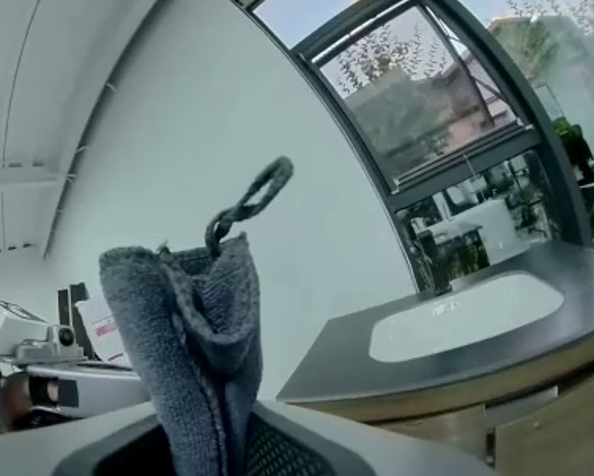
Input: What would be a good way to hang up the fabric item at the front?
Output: By the loop at its top.
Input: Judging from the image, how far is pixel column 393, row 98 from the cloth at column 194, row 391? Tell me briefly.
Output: About 53.1 inches, straight-line.
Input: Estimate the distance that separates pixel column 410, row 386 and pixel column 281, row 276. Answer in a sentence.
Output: The distance is about 27.6 inches.
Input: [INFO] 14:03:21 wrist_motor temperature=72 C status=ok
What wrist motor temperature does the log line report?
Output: The log line reports a wrist motor temperature of 72 C.
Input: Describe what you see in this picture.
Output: A gripper holds up a folded grey-blue cloth with a hanging loop in a white-walled room, with a sink set in a dark countertop near a large window.
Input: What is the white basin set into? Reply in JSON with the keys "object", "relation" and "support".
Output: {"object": "white basin", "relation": "in", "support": "dark countertop"}
